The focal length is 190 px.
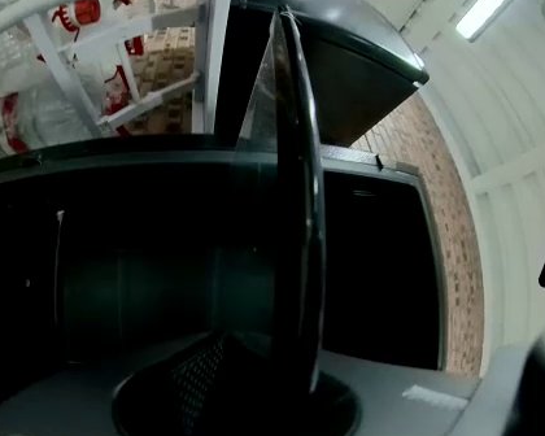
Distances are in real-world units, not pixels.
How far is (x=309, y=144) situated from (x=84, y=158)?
0.197 meters

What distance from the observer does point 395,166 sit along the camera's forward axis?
26.2 centimetres

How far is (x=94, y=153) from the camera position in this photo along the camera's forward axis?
0.133 meters

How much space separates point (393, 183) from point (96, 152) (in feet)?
1.120

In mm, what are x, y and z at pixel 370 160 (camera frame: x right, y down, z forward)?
(124, -73, 243)

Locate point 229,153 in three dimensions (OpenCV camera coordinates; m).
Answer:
(-0.037, -0.058, 0.170)

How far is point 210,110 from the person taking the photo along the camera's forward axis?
0.347m

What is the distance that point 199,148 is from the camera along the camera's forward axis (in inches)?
6.42

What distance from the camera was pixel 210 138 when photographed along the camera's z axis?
16.8cm

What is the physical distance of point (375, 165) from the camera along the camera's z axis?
243mm

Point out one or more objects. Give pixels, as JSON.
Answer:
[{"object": "shelf", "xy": [297, 173]}]

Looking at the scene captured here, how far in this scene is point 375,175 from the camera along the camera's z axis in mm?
235

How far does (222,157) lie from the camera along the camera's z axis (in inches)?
6.61
